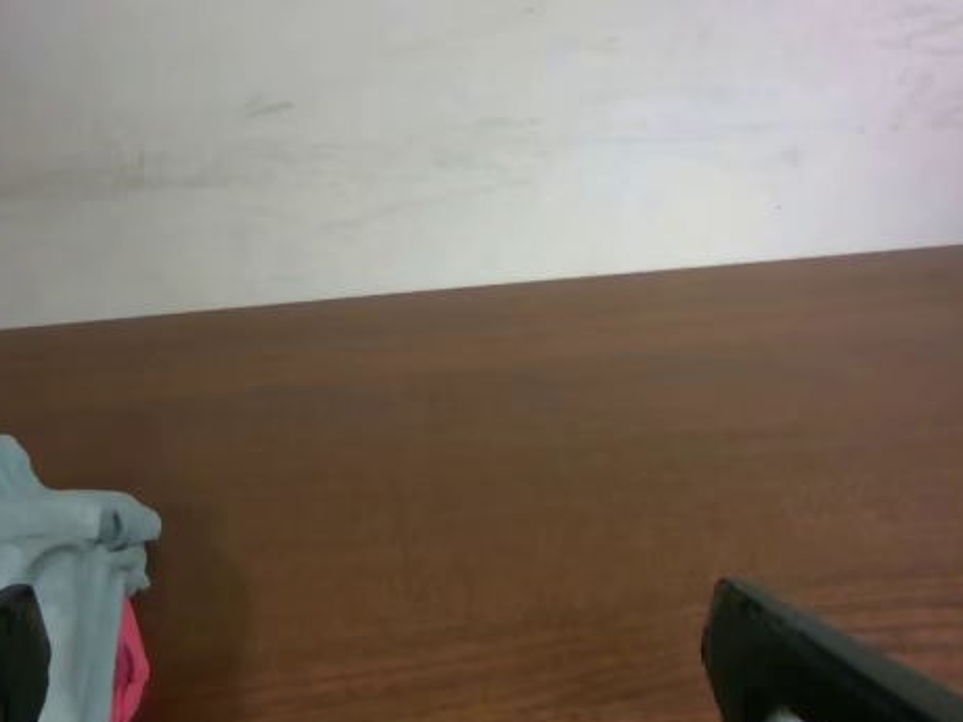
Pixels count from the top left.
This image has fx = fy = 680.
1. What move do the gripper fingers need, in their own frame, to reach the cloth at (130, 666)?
9.3 cm left, 13.5 cm down, 10.8 cm forward
